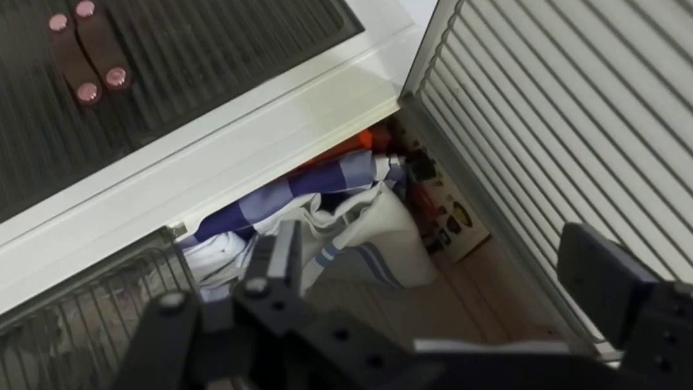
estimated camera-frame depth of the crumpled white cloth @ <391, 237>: 43 centimetres
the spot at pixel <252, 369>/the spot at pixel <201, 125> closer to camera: the spot at pixel <252, 369>
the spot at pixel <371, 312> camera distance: 57 centimetres
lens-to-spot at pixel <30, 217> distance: 32 centimetres
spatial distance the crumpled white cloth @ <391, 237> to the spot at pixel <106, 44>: 29 centimetres
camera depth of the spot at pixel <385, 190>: 40 centimetres
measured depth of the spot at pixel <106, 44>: 37 centimetres
